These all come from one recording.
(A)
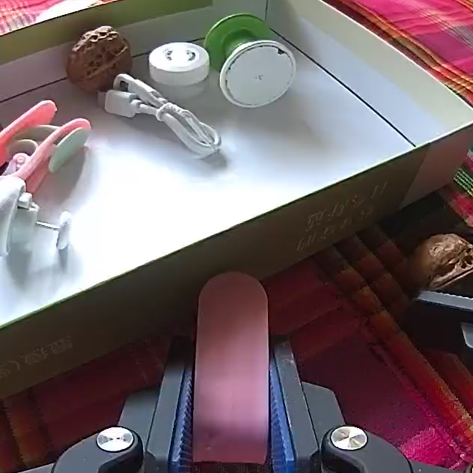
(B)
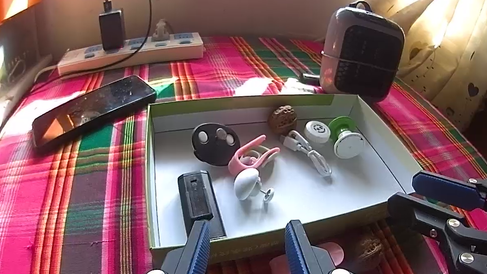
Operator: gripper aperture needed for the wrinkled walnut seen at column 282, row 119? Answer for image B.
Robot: 1.2 in
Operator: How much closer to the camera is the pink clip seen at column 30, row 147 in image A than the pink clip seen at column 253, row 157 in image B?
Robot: 2.0 in
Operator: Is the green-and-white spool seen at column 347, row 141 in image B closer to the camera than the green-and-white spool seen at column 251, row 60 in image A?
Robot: no
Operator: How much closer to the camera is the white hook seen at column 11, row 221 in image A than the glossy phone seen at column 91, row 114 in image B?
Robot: 4.4 in
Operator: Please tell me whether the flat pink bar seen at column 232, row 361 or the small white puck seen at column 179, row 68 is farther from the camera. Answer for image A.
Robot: the small white puck
